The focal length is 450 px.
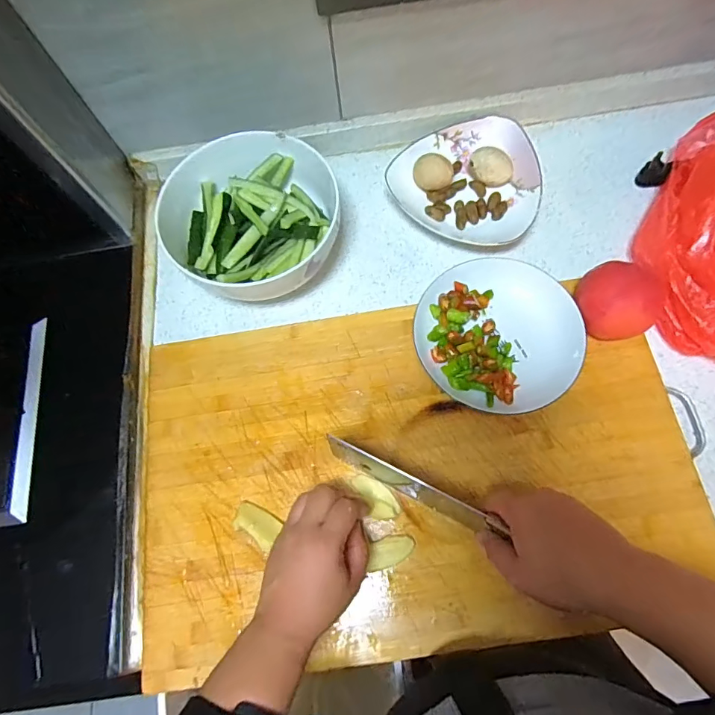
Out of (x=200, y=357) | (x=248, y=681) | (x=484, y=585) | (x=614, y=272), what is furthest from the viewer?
(x=200, y=357)

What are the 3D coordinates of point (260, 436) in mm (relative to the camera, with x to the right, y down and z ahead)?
(-105, 86, 490)

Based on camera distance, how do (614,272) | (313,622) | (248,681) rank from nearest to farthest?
(248,681) → (313,622) → (614,272)

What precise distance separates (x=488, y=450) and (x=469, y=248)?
0.254 m

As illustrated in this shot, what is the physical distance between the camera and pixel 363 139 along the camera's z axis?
0.604m

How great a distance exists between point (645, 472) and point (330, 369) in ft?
1.111

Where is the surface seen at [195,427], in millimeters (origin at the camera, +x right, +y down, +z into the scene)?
(-180, 77, 498)

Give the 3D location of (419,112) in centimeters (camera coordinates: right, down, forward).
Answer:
(8.2, -32.5, 59.7)

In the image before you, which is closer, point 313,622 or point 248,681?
point 248,681

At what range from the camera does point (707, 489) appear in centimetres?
45.8

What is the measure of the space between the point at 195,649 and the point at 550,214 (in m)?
0.631

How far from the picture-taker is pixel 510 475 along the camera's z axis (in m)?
0.455

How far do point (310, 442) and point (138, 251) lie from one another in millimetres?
345

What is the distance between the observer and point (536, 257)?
56.0 cm

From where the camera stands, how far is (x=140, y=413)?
0.523m

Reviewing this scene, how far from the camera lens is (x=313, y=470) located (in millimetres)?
475

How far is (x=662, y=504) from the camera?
1.427 feet

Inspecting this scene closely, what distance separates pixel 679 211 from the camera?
0.497m

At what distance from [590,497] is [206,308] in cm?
48.1

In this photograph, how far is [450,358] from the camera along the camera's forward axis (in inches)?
18.97

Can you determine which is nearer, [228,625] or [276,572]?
[276,572]

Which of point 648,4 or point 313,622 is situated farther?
point 648,4

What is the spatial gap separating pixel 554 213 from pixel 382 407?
342 millimetres
